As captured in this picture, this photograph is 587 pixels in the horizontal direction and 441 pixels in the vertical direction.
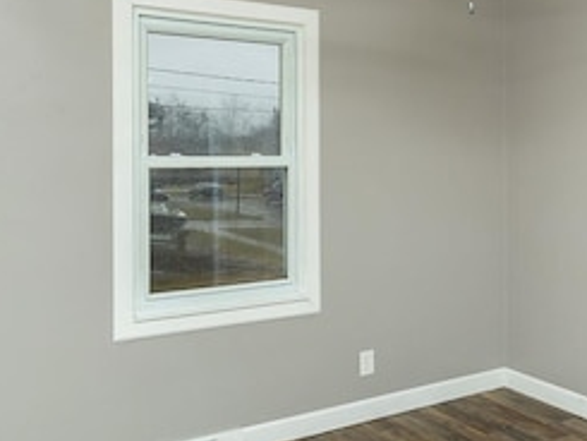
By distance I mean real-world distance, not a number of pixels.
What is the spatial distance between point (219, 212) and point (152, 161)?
1.40ft

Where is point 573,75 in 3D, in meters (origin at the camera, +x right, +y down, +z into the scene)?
(1.56, -0.81, 4.07)

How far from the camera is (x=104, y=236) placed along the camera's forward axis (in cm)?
353

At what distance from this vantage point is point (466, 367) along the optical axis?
4.49 metres

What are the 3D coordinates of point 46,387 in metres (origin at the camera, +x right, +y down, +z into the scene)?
(-1.04, 0.72, 3.44)

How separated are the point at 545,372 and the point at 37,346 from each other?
274cm

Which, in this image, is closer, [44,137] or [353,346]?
[44,137]

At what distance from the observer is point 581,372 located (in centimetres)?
407

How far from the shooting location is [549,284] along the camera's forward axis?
428 cm

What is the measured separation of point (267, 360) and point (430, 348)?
1.04 metres

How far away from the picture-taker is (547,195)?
4281 mm

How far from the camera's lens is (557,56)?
4.18m

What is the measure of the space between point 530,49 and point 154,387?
2802mm

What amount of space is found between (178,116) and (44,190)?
0.72 m

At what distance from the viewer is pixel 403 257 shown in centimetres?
427

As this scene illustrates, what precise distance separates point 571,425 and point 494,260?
1.12 meters

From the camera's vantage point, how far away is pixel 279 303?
394 cm

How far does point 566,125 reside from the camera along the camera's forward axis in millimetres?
4131

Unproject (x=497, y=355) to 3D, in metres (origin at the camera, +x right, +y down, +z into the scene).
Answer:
(1.28, 0.85, 4.60)
